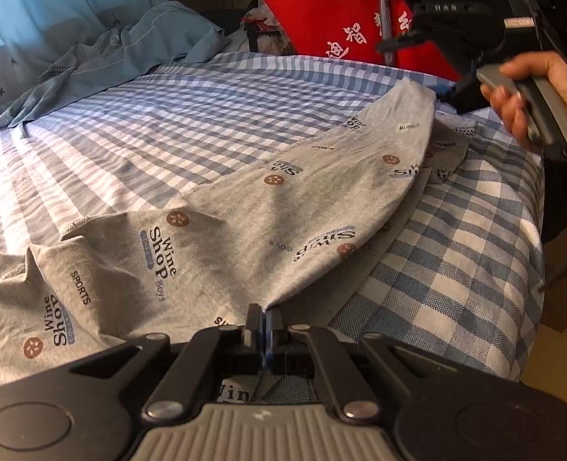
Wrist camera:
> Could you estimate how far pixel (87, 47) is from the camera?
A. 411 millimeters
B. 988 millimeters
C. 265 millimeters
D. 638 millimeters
B.
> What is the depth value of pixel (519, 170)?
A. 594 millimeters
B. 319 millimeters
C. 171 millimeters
B.
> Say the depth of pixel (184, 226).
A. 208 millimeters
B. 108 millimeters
A.
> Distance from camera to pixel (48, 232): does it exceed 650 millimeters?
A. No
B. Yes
A.
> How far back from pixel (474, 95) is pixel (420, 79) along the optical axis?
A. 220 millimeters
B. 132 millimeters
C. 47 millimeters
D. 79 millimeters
A.
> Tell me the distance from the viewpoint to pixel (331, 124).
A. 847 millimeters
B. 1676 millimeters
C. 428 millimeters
C.
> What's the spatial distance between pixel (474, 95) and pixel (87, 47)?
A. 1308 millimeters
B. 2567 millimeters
A.
